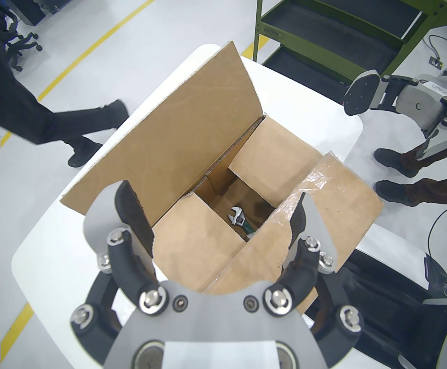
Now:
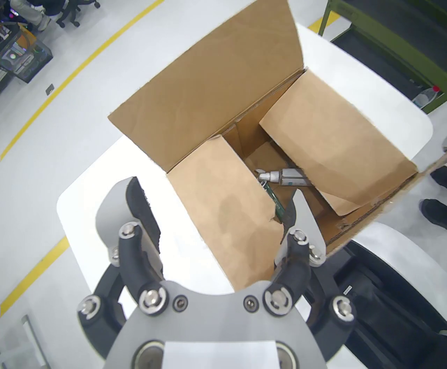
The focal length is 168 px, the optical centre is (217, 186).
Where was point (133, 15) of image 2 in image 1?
[78, 55]
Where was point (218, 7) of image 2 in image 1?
[161, 41]
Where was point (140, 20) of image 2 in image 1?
[86, 59]
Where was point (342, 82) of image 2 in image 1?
[276, 98]
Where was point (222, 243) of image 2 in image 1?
[187, 274]
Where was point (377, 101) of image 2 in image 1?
[309, 109]
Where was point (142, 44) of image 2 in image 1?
[90, 81]
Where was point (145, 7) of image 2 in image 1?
[89, 46]
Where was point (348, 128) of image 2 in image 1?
[282, 139]
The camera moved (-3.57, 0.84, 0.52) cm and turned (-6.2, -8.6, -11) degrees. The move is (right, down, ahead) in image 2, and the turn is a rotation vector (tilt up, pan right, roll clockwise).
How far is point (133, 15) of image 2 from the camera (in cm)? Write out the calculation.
Same point in image 1: (78, 55)
Lens distortion: too large to triangulate
Depth by eye ≈ 159.8 cm
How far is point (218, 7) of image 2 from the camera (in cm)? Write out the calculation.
Same point in image 1: (161, 41)
Lens distortion: too large to triangulate
Depth by eye ≈ 141.3 cm
